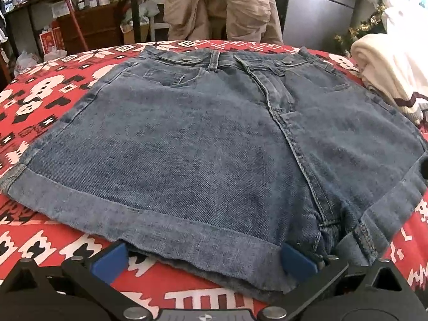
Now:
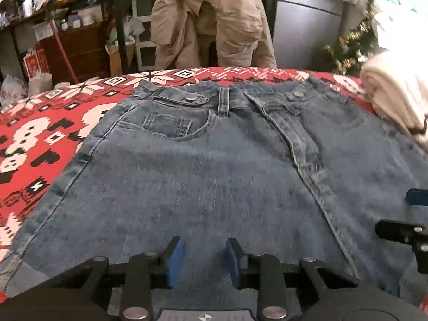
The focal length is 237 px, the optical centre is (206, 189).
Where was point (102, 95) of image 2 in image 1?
[112, 58]
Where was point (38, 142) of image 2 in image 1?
[53, 92]
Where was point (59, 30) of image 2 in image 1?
[76, 9]
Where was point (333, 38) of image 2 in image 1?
[344, 29]
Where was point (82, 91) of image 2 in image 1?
[94, 55]
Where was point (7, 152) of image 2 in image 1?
[24, 101]
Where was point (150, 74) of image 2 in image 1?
[156, 43]
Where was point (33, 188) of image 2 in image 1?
[44, 122]
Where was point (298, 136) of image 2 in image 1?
[275, 88]
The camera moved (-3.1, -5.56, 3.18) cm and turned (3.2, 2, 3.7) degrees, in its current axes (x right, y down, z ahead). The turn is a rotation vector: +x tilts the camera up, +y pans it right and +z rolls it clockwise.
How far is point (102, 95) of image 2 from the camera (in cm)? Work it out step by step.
Match in image 1: (112, 58)
Lens distortion: too large to triangulate
Estimated depth ~ 33.0 cm
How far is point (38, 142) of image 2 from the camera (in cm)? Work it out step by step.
Match in image 1: (53, 92)
Lens distortion: too large to triangulate
Estimated depth ~ 25.0 cm
